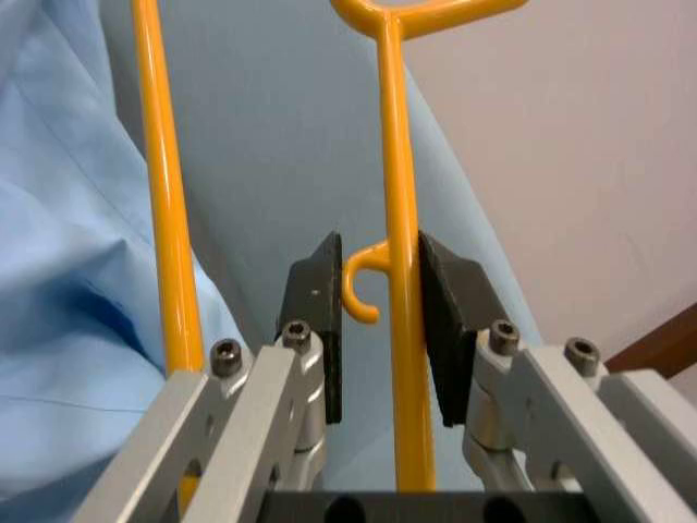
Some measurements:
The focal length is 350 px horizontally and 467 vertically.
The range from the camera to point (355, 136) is 54cm.
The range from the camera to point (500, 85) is 61cm.
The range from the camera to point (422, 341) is 12cm.
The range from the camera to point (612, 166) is 57cm.
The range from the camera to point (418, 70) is 64cm.
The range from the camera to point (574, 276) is 60cm.
